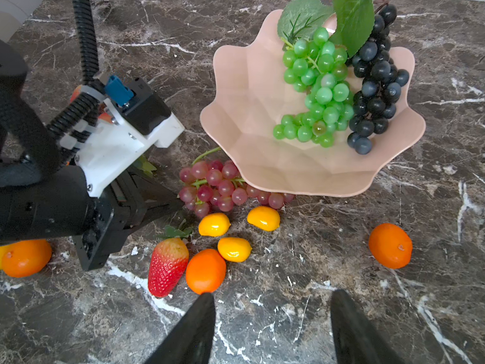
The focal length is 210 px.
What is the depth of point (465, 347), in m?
0.212
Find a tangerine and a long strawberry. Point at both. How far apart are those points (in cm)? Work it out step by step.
Tangerine: pixel (391, 243), depth ≈ 22.0 cm
Long strawberry: pixel (171, 253), depth ≈ 23.3 cm
Gap across the image ≈ 23.3 cm
Depth gap = 23.3 − 22.0 = 1.3 cm
Total distance = √(gap across the image² + depth gap²) = √(23.3² + 1.3²) = 23.3 cm
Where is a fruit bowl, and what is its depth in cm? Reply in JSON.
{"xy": [285, 165], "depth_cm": 26.2}
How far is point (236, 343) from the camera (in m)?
0.228
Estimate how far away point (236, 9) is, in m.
0.399
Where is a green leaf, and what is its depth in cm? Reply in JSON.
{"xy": [352, 35], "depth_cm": 23.6}
